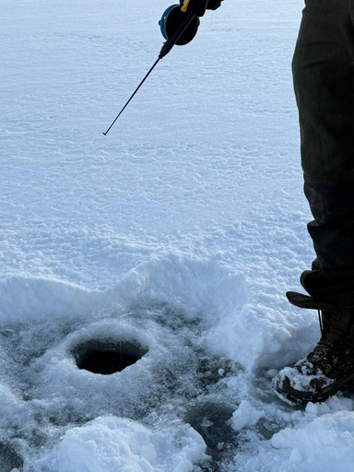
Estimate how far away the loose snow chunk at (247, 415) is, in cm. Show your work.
Opposite edges: (251, 404), (234, 430)
Actual span ≈ 7.7 cm
Span in the image = √((251 - 234)² + (430 - 404)²) = 31 px
Focal length ≈ 610 px
Distance from the camera = focal length · actual span / span in the image = 610 · 7.7 / 31 = 151.5 cm
